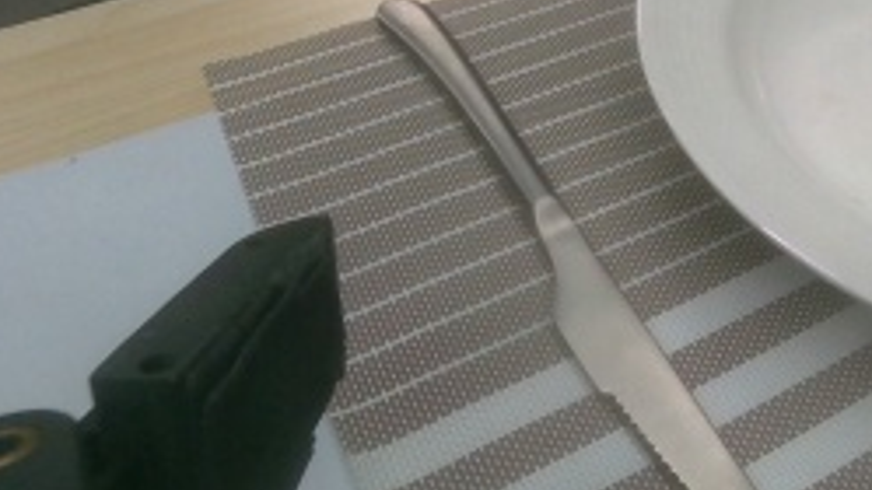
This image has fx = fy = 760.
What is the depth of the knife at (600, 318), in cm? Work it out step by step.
True size ≈ 2.0 cm
Edge pixels: (567, 341), (625, 302)
Size in the image = √((625 - 567)² + (341 - 302)²) = 70 px
Distance from the camera = focal length · true size / size in the image = 760 · 2.0 / 70 = 21.7 cm
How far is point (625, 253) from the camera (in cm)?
22.1
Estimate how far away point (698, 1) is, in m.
0.242
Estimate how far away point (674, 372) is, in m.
0.197
